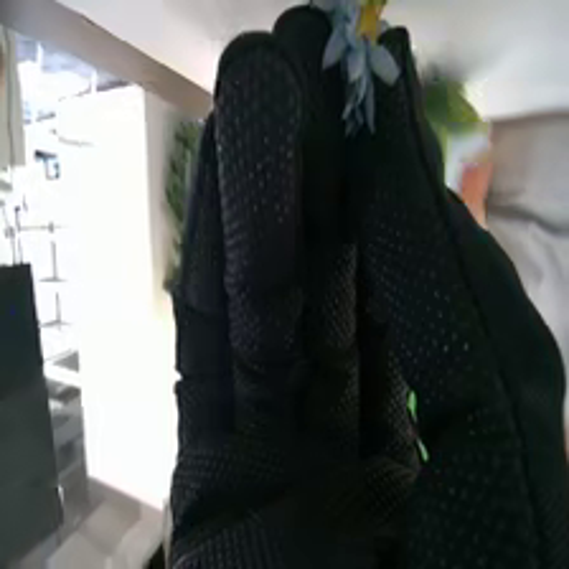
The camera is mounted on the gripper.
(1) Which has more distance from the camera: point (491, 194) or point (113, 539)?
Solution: point (113, 539)
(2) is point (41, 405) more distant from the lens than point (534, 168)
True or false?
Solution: true
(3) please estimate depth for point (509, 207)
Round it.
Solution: 0.49 m
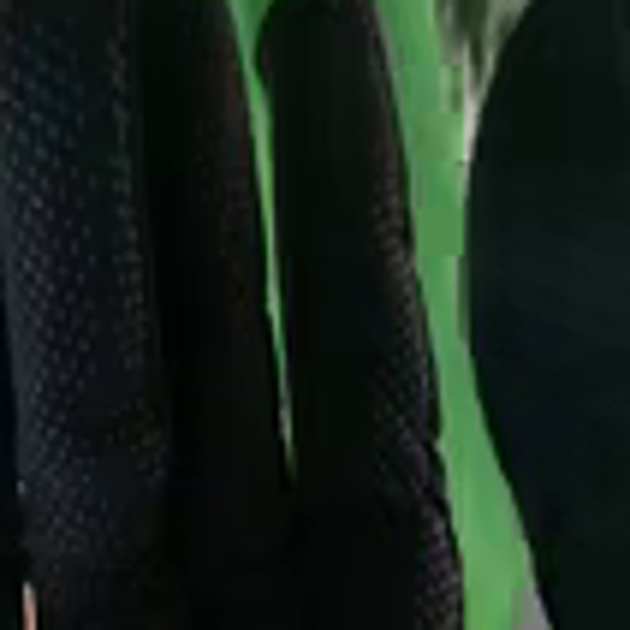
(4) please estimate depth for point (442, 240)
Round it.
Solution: 1.61 m
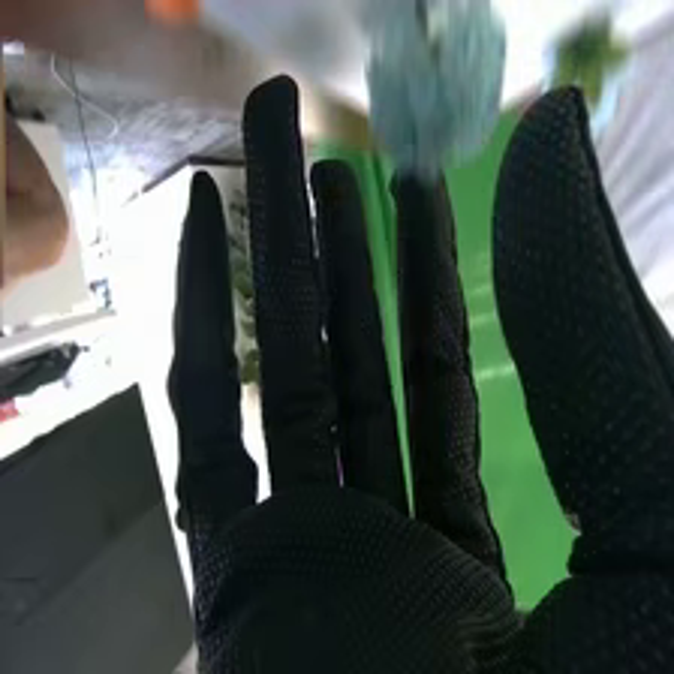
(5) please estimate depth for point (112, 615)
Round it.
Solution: 0.64 m
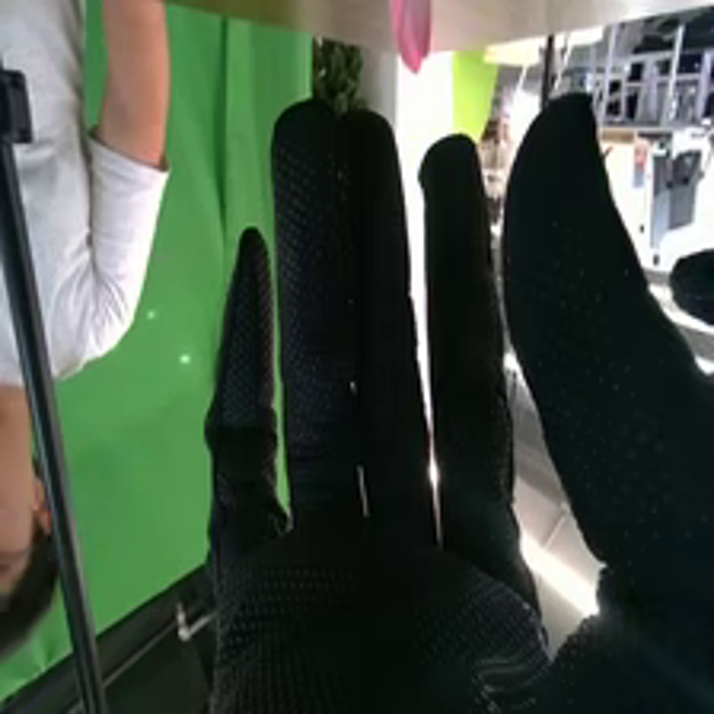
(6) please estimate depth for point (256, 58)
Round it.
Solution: 1.30 m
